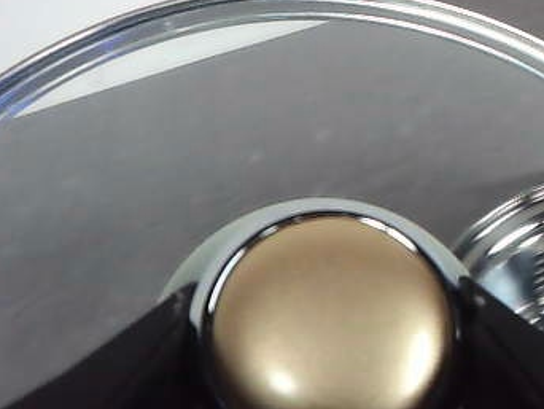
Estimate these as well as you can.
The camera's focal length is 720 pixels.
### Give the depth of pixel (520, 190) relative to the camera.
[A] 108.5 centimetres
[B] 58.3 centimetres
[B] 58.3 centimetres

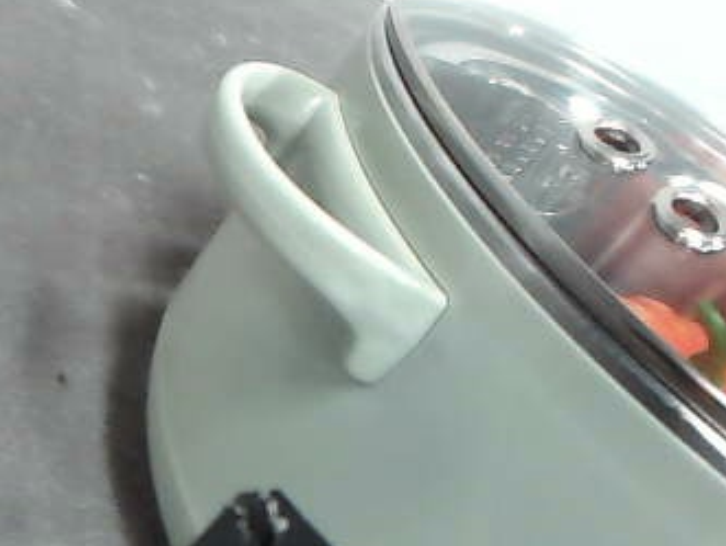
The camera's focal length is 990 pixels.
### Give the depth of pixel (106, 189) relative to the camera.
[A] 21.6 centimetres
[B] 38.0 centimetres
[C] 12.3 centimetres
[B] 38.0 centimetres

